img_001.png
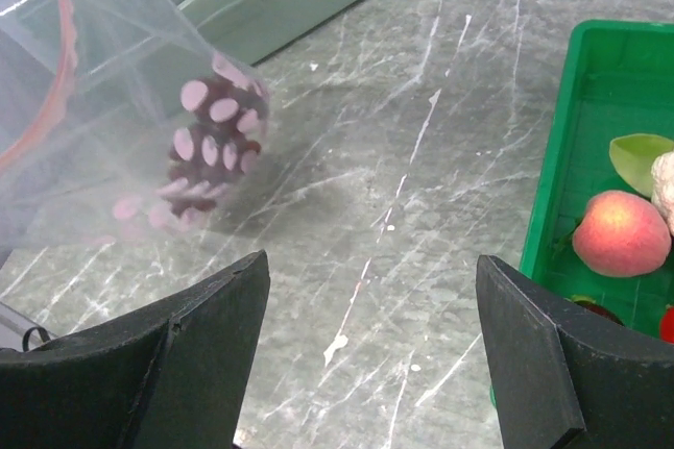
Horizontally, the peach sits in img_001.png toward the right.
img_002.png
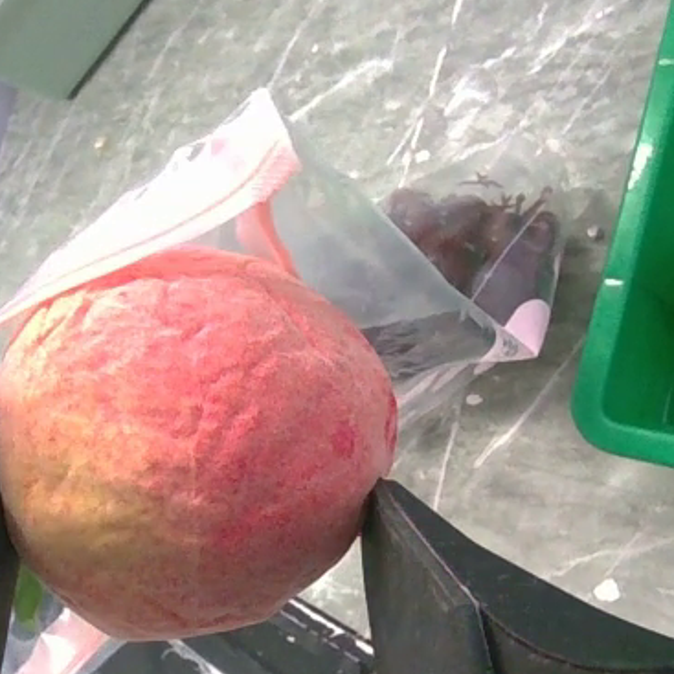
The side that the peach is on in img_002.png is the left.
